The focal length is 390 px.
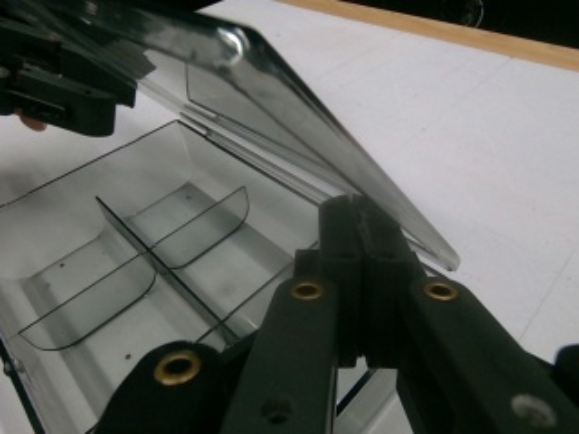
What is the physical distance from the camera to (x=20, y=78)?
0.608 feet

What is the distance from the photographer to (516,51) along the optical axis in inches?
15.58

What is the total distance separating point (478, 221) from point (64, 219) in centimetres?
22.7

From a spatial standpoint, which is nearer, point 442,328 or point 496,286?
point 442,328

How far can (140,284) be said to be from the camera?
0.208 metres

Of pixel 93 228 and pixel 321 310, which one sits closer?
pixel 321 310

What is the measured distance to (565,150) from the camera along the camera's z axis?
245 mm

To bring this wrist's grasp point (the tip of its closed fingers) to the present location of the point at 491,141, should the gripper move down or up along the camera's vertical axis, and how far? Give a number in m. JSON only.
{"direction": "up", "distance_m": 0.059}

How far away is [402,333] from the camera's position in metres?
0.073

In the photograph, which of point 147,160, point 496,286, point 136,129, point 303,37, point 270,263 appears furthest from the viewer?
point 303,37

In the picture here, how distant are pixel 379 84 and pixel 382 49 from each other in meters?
0.074

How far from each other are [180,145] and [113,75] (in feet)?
0.170

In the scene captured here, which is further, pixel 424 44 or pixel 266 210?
pixel 424 44

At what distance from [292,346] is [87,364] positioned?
15.6 centimetres

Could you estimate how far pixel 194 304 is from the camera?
0.195 metres

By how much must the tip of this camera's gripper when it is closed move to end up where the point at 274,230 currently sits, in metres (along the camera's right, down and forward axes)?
(-0.026, 0.001, 0.114)

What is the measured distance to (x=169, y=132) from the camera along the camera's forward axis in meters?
0.236

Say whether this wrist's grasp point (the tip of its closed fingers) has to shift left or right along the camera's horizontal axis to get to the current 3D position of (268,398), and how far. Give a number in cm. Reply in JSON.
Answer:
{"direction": "left", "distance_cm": 2.0}

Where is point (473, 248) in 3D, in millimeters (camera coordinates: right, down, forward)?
(96, 17, 198)

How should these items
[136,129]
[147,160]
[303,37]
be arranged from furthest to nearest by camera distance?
[303,37] → [136,129] → [147,160]

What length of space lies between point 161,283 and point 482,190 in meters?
0.189

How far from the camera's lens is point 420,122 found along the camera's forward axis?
289 mm

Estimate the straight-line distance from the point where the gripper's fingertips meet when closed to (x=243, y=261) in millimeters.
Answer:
110

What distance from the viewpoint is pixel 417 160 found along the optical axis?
0.257m

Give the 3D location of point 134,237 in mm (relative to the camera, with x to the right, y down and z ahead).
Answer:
(-77, 10, 202)

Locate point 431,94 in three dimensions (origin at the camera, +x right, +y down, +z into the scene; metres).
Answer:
(0.117, -0.101, 0.316)

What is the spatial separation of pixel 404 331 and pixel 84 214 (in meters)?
0.208
